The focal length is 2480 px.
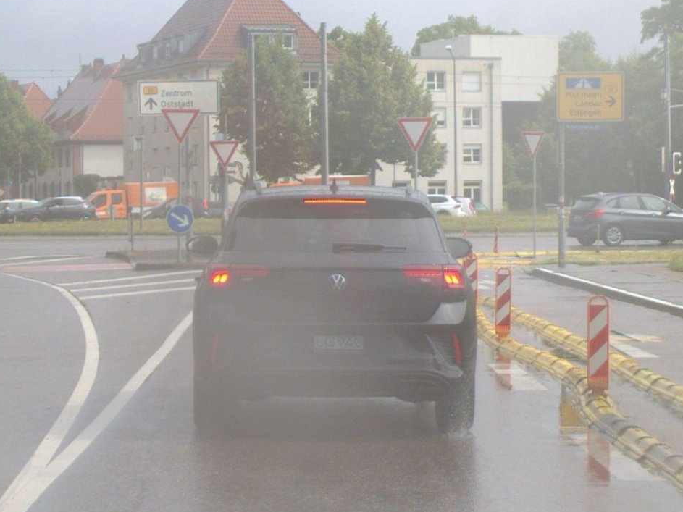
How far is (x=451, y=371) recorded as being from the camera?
14794 mm

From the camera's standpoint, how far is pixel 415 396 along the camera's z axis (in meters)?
14.7

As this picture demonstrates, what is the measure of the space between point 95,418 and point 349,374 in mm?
3003

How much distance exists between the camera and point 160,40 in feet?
183

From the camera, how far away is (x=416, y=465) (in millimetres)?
14575

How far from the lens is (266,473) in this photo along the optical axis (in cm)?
1466

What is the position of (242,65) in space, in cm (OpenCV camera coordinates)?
(-225, -429, 5622)

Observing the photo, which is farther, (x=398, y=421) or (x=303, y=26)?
(x=303, y=26)

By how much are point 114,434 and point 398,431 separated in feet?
5.51

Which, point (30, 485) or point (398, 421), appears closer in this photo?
point (30, 485)

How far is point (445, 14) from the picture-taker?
5603 cm

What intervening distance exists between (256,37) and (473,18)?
243 inches

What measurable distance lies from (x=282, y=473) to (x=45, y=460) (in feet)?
4.57

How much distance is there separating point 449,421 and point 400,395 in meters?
0.33

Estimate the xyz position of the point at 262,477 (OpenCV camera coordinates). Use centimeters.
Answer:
(-47, 131, 1471)

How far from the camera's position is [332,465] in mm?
14569

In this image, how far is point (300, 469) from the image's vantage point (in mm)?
14629

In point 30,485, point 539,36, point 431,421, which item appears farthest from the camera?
point 539,36

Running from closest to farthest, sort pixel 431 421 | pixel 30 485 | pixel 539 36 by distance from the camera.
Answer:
pixel 30 485, pixel 431 421, pixel 539 36

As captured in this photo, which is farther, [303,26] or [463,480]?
[303,26]

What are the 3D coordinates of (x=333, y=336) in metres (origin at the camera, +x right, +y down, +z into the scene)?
(-0.05, 0.47, 14.65)

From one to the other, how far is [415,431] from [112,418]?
282 cm

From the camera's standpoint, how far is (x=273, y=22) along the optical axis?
56.3 m
